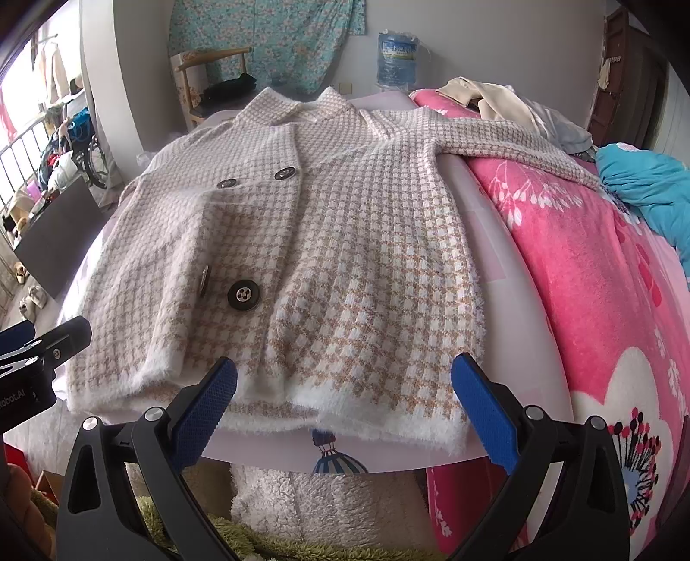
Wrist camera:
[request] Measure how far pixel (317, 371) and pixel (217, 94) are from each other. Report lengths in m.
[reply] 1.495 m
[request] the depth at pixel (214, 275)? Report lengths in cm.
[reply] 20.4 cm
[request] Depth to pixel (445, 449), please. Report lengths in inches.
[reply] 5.6 in
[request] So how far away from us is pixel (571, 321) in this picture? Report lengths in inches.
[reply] 7.1 in
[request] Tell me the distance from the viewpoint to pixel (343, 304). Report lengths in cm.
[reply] 19.6 cm
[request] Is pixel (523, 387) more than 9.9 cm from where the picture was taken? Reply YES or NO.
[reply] YES
